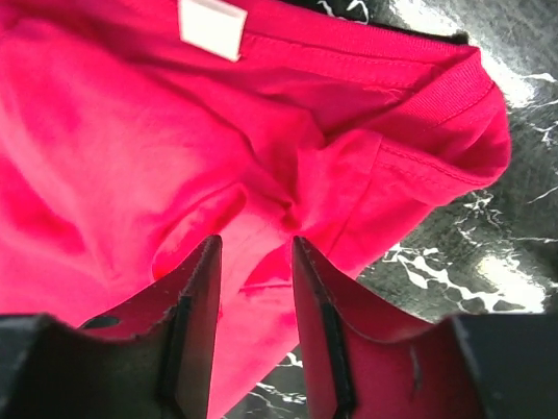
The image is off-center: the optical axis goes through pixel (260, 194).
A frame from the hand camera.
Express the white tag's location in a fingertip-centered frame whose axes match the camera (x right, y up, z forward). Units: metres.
(-0.018, 0.087, 0.012)
